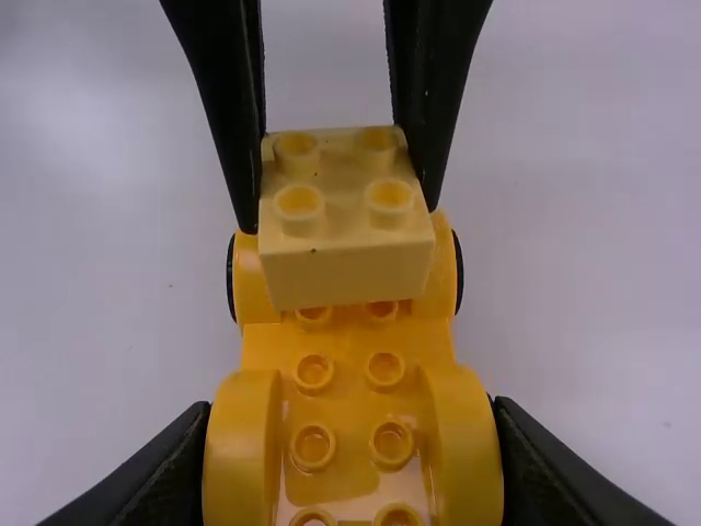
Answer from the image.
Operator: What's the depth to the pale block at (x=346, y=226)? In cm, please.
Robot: 8.3 centimetres
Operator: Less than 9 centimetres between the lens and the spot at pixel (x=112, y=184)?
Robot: Nope
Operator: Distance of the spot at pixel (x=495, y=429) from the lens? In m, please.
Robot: 0.078 metres
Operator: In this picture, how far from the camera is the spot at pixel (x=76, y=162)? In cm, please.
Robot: 16.9 centimetres
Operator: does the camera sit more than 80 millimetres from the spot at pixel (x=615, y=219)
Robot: Yep
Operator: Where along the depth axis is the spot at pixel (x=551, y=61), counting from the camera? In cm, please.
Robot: 21.3 centimetres
